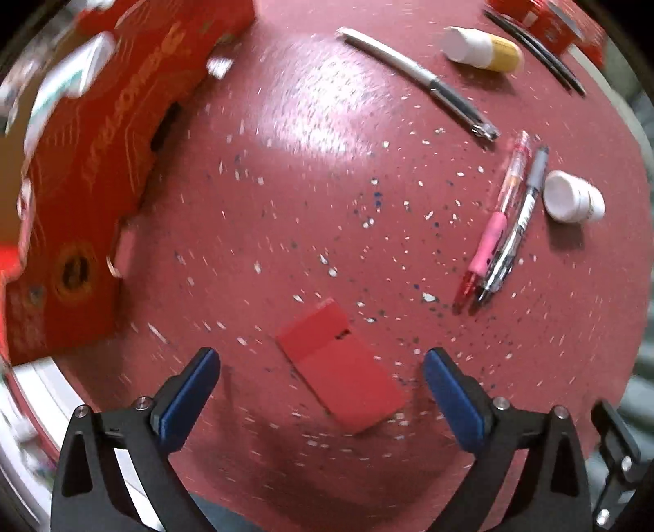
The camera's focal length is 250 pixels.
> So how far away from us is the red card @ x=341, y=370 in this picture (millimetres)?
Roughly 121 mm from the viewpoint.
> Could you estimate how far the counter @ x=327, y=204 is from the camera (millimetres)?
120 mm from the camera.
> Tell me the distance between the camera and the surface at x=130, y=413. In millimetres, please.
The surface at x=130, y=413 sits about 56 mm away.
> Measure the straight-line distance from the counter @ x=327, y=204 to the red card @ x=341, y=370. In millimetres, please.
I'd say 83 mm.
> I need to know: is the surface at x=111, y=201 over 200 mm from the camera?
No.
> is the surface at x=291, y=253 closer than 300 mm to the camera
Yes.
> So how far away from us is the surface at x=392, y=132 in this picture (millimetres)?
118 mm from the camera.
